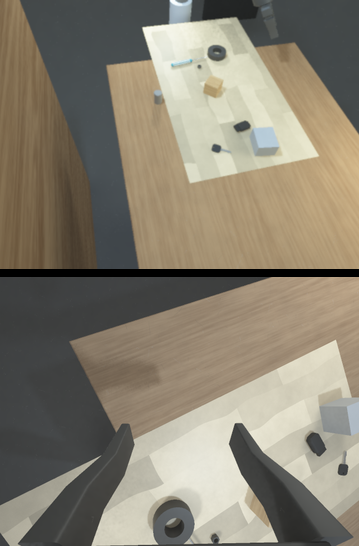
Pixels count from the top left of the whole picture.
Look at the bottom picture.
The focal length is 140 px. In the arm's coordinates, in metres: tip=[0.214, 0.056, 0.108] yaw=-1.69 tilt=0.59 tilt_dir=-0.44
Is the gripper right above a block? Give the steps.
Block: at (341, 416)
Going straight down, the gripper lands at: (164, 420)
Gap right in the image: about 0.337 m
Gap up in the image: about 0.003 m
Image right, in the arm's axes = (cos(yaw), sin(yaw)) = (cos(-1.69), sin(-1.69)) = (-0.119, -0.993)
Image up, in the arm's axes = (-sin(yaw), cos(yaw)) = (0.993, -0.119)
Move = gap right * image right + gap up * image up = 0.337 * (-0.119, -0.993) + 0.003 * (0.993, -0.119) = (-0.037, -0.335) m
New position = tip + move = (0.214, 0.056) + (-0.037, -0.335) = (0.177, -0.279) m
Distance to move = sqrt((-0.037)^2 + (-0.335)^2) = 0.337 m
Lined up (within 0.02 m)? 0.337 >= 0.02, so no
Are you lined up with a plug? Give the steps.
Plug: at (315, 444)
Going straight down, the gripper lands at: (164, 420)
Gap right in the image: about 0.309 m
Gap up in the image: about -0.056 m
Image right, in the arm's axes = (cos(yaw), sin(yaw)) = (cos(-1.69), sin(-1.69)) = (-0.119, -0.993)
Image up, in the arm's axes = (-sin(yaw), cos(yaw)) = (0.993, -0.119)
Move = gap right * image right + gap up * image up = 0.309 * (-0.119, -0.993) + (-0.056) * (0.993, -0.119) = (-0.092, -0.300) m
New position = tip + move = (0.214, 0.056) + (-0.092, -0.300) = (0.122, -0.244) m
Distance to move = sqrt((-0.092)^2 + (-0.300)^2) = 0.314 m
Lined up (within 0.02 m)? 0.314 >= 0.02, so no
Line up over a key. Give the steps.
Key: at (343, 466)
Going straight down, the gripper lands at: (164, 420)
Gap right in the image: about 0.408 m
Gap up in the image: about -0.115 m
Image right, in the arm's axes = (cos(yaw), sin(yaw)) = (cos(-1.69), sin(-1.69)) = (-0.119, -0.993)
Image up, in the arm's axes = (-sin(yaw), cos(yaw)) = (0.993, -0.119)
Move = gap right * image right + gap up * image up = 0.408 * (-0.119, -0.993) + (-0.115) * (0.993, -0.119) = (-0.163, -0.391) m
New position = tip + move = (0.214, 0.056) + (-0.163, -0.391) = (0.051, -0.335) m
Distance to move = sqrt((-0.163)^2 + (-0.391)^2) = 0.424 m
Already lined up (within 0.02 m)? 0.424 >= 0.02, so no
